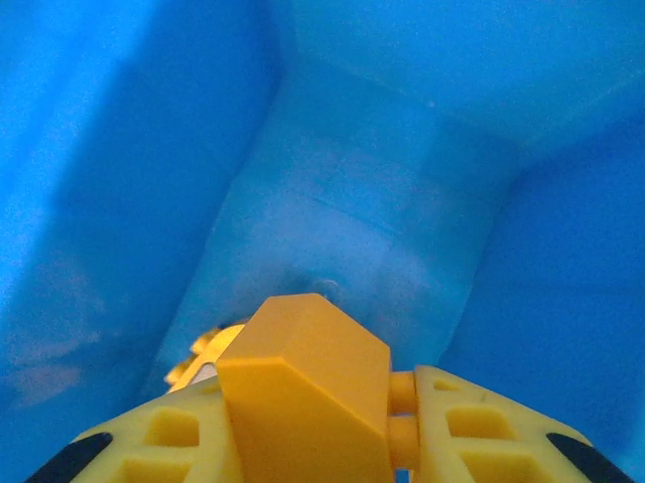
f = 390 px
Compare the blue tray at (383, 201) with the spot at (279, 329): which one is closer to the camera?
Answer: the spot at (279, 329)
Depth of the spot at (166, 226) minus depth of the spot at (71, 95)? Answer in cm.
Answer: 5.6 cm
The yellow brick at (303, 386) is how far from the camera? Answer in cm.
Answer: 6.9 cm
